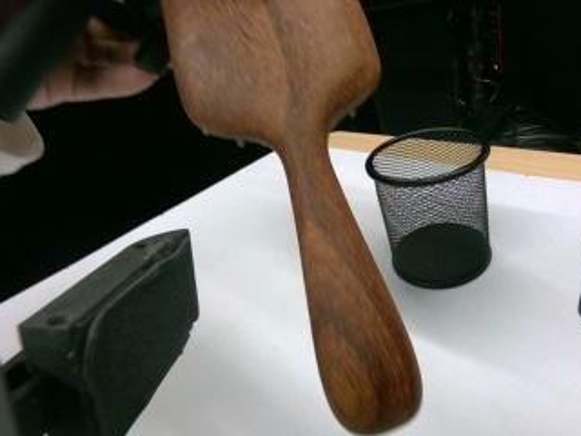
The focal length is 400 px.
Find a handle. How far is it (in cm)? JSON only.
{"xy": [364, 351], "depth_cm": 11.4}
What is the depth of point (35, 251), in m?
0.777
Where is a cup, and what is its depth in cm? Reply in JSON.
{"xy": [427, 191], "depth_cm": 26.0}
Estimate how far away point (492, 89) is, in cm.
198.6
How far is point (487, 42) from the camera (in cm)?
190.4
